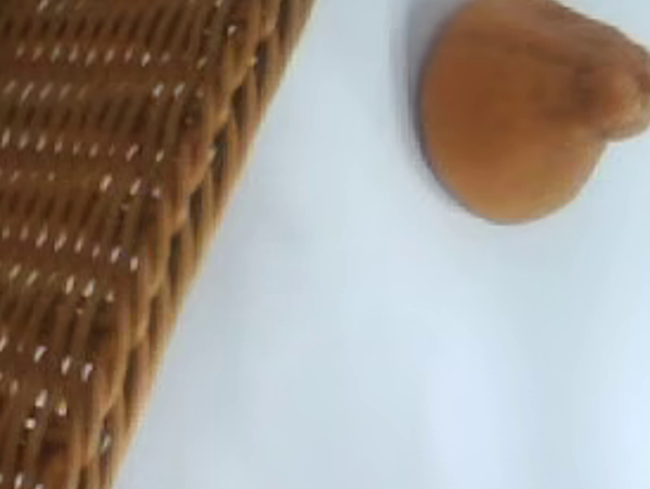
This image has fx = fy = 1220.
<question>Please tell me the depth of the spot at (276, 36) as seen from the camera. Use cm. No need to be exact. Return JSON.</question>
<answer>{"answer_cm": 24}</answer>
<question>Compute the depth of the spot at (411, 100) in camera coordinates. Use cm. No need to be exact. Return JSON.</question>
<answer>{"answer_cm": 43}</answer>
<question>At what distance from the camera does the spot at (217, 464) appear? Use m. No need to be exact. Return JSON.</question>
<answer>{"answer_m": 0.37}</answer>
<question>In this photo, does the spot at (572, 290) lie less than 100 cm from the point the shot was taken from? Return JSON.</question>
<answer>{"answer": true}</answer>
